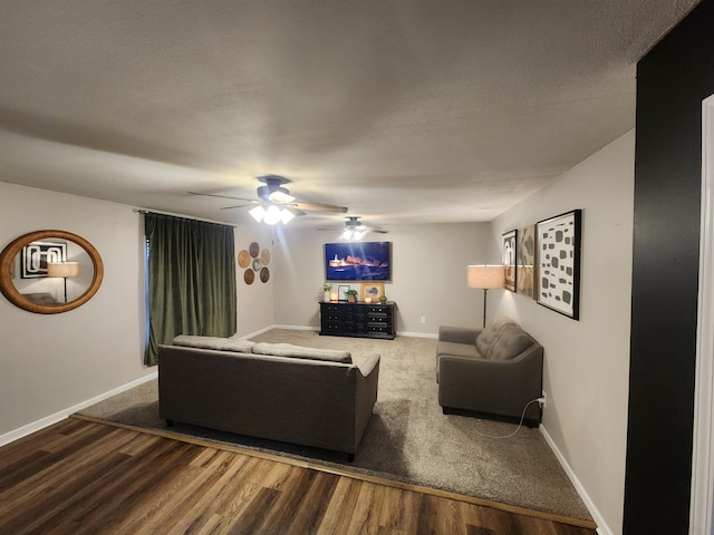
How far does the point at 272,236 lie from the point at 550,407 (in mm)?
5587

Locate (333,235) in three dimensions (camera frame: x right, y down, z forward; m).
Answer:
(-0.50, -0.67, 6.12)

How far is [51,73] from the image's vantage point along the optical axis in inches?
40.2

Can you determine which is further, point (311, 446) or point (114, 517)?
point (311, 446)

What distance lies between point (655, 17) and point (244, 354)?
2793 mm

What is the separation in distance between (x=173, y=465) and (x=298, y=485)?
1.01m

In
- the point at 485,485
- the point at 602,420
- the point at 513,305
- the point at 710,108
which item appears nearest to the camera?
the point at 710,108

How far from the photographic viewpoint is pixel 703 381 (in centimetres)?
76

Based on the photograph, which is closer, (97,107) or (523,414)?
(97,107)

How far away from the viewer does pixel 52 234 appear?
281 cm

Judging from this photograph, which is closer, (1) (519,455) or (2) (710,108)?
(2) (710,108)

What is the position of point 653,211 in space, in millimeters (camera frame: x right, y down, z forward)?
(987, -188, 969)

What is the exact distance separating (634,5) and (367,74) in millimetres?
732

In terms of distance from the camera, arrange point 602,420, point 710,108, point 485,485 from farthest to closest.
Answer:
point 485,485 → point 602,420 → point 710,108

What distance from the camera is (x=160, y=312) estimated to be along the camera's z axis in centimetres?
385

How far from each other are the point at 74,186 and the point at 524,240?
4.34 metres

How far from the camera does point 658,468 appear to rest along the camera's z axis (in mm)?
927

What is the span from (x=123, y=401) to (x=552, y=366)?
4345 millimetres

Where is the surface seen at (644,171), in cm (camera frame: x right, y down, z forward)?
(100, -34, 102)

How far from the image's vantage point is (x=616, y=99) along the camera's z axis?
1207 millimetres

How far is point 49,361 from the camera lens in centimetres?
284

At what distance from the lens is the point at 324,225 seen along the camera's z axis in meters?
5.49

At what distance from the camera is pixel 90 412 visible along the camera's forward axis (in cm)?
299
